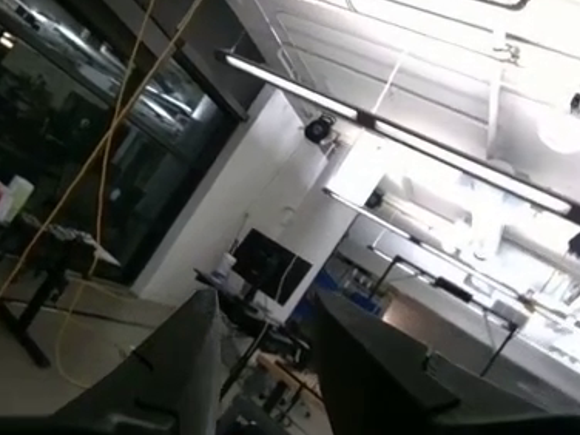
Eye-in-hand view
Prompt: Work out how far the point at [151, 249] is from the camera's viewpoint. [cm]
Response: 517.1

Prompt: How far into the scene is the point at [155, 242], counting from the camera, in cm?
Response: 517.2

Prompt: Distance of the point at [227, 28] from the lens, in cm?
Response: 470.0

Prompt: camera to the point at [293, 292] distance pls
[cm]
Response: 345.0

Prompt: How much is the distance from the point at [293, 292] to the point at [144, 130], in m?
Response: 2.260

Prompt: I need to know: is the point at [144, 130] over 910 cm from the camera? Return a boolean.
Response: False

